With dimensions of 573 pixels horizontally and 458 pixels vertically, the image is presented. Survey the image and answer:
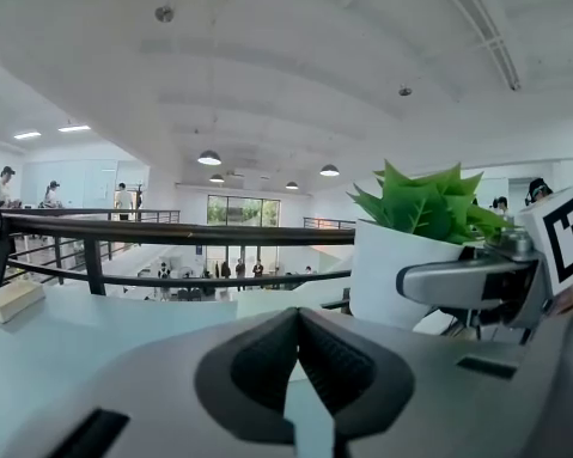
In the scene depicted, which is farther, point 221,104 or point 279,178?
point 279,178

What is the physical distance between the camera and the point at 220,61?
2275 mm

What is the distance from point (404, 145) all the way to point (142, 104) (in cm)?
575.9

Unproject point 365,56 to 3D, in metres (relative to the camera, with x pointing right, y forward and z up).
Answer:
(1.242, 1.990, 2.712)

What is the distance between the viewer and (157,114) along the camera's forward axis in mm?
3265

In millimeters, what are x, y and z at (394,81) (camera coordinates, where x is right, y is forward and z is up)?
(1943, 2351, 2640)

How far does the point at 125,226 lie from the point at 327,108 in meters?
4.28

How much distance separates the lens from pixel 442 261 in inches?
4.34

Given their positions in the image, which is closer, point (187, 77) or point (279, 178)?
point (187, 77)

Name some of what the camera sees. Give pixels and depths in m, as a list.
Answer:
- white pot (395, 270): 0.131 m

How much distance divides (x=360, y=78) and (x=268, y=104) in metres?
2.02

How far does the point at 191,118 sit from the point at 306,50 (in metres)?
3.30

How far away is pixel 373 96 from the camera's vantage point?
2868 millimetres

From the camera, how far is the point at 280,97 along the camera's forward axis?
3.25m

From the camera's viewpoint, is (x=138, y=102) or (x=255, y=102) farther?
(x=255, y=102)

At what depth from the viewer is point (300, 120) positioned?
4.00 metres

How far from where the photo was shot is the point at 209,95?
10.202 ft

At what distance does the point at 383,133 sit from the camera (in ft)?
13.04
